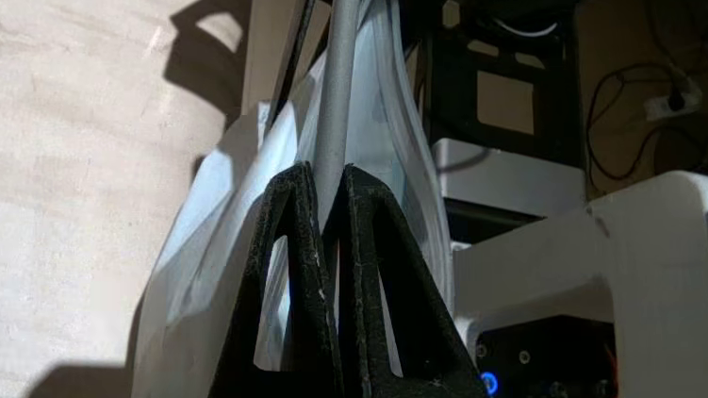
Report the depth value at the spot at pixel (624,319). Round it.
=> 29 cm
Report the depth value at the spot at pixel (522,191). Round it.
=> 51 cm
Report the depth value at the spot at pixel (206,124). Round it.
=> 28 cm
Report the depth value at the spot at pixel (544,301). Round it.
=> 35 cm
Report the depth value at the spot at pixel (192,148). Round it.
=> 27 cm
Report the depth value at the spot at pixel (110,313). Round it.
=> 23 cm
